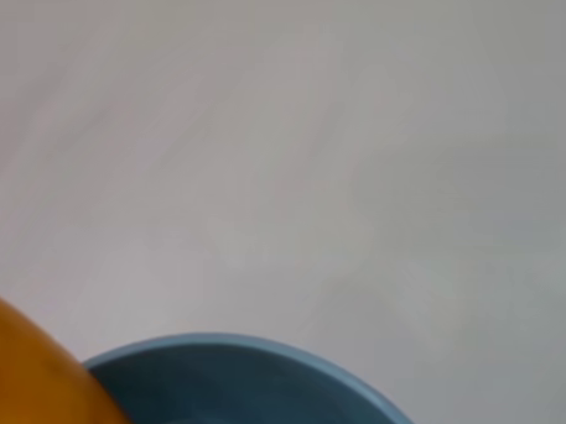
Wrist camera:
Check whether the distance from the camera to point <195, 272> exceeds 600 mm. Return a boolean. false
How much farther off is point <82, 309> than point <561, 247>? Just about 72 mm.
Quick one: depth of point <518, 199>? It's 342 mm away.
